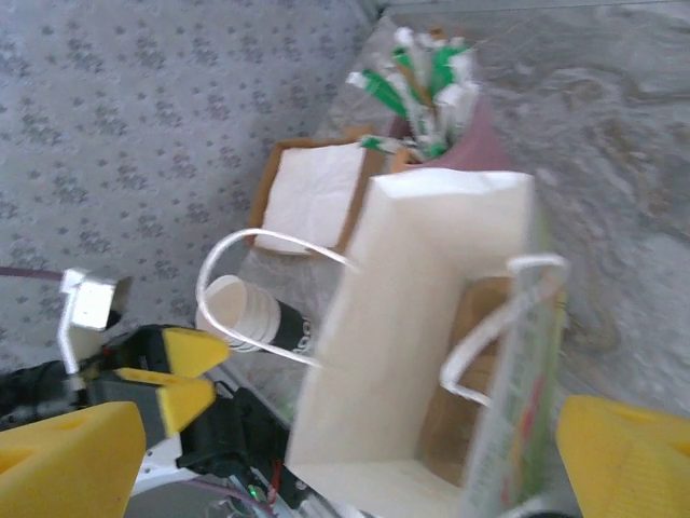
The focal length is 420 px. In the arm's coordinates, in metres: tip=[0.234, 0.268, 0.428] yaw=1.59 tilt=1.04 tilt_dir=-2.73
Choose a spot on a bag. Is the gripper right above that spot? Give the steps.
Bag: at (431, 355)
Where the gripper would land: (588, 458)
Offset right in the picture ≈ -0.111 m
Offset up in the picture ≈ 0.100 m
Picture right, in the arm's axes = (cos(yaw), sin(yaw)) = (cos(1.59), sin(1.59)) = (-0.019, 1.000)
Picture up, in the arm's axes = (-sin(yaw), cos(yaw)) = (-1.000, -0.019)
Move = offset right × picture right + offset up × picture up = -0.111 × (-0.019, 1.000) + 0.100 × (-1.000, -0.019) = (-0.098, -0.113) m
Goal = tip + move = (0.234, 0.268) + (-0.098, -0.113) = (0.136, 0.155) m
Distance to move = √((-0.098)² + (-0.113)²) = 0.150 m
Lined up (within 0.02 m)? 0.150 ≥ 0.02, so no
